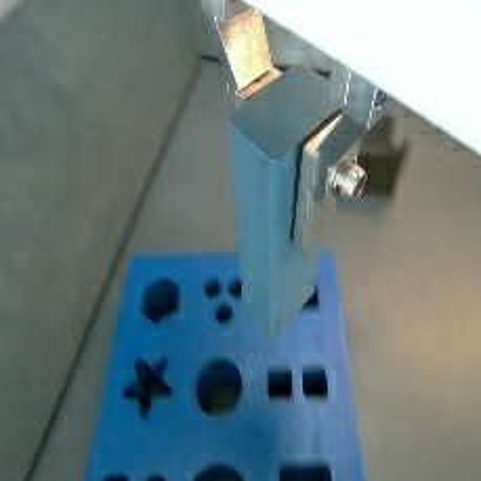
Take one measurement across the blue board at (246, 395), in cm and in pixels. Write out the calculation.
Actual size ≈ 22.4 cm
Opposite edges: (103, 395), (351, 395)
Apparent size = 351 − 103 = 248 px
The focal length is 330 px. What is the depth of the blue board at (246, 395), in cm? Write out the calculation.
Depth = focal length × actual size / apparent size = 330 × 22.4 / 248 = 29.8 cm
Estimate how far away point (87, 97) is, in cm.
43.9
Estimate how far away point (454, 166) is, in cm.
50.7
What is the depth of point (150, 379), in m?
0.308
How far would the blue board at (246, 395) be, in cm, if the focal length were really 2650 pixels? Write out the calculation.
Depth = focal length × actual size / apparent size = 2650 × 22.4 / 248 = 239.4 cm
